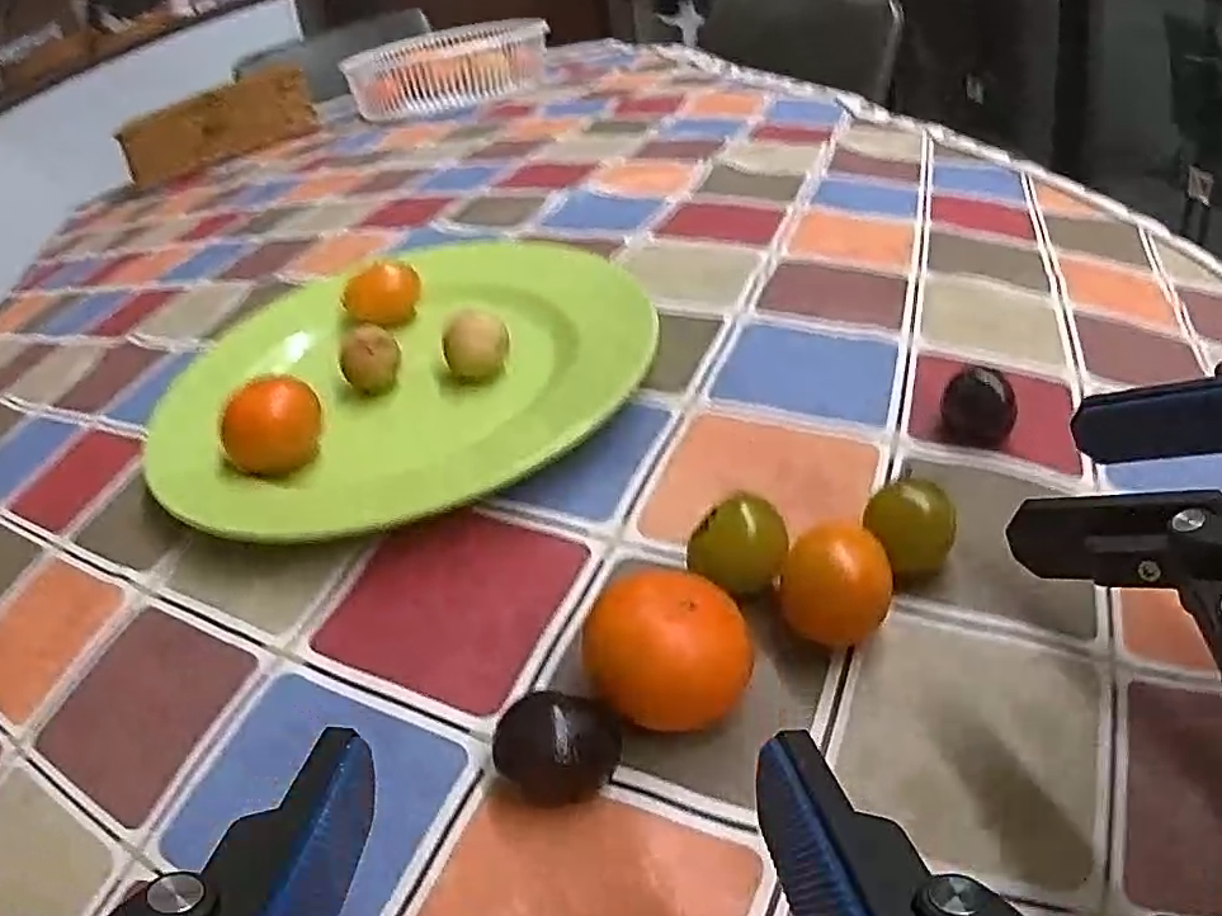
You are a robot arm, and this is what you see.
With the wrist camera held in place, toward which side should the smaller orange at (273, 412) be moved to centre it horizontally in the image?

right

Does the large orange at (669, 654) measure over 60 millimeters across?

nope

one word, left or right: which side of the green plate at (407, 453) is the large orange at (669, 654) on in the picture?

right

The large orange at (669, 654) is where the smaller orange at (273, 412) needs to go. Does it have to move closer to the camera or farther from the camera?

closer

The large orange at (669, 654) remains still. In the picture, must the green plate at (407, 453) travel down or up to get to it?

down

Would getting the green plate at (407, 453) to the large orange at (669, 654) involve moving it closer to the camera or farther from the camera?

closer

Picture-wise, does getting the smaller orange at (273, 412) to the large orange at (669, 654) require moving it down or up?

down

